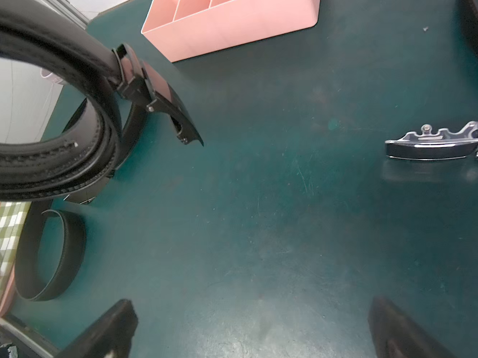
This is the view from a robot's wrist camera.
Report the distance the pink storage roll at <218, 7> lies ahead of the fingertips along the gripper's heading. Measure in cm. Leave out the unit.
35.9

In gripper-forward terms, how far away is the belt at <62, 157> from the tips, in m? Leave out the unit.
0.097

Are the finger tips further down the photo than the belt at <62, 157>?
yes

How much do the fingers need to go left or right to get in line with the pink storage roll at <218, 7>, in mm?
44 left

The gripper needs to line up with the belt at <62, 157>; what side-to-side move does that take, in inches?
5.2 left

